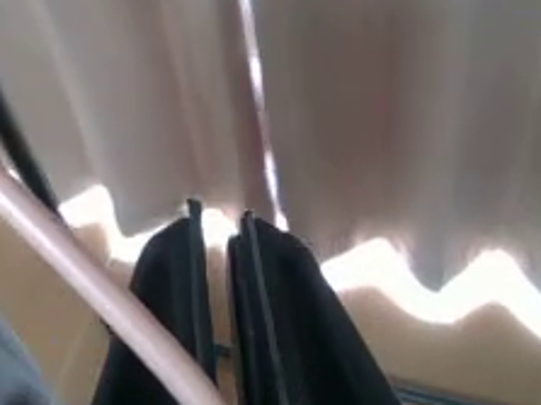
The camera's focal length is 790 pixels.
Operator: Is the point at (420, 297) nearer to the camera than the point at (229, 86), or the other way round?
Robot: the point at (229, 86)
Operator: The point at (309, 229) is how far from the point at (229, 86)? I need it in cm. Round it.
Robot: 32cm
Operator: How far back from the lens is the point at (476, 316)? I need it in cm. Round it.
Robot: 109cm
